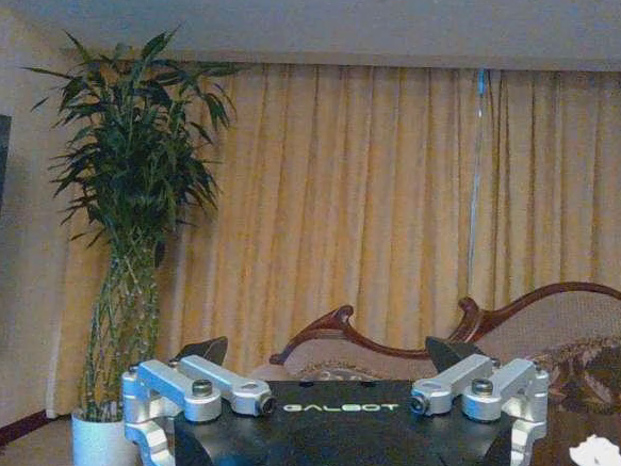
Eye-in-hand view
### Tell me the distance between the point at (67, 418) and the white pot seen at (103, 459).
The distance is about 1.06 m.

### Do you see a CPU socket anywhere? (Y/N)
N

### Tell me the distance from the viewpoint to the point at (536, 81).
Its depth is about 2.57 m.

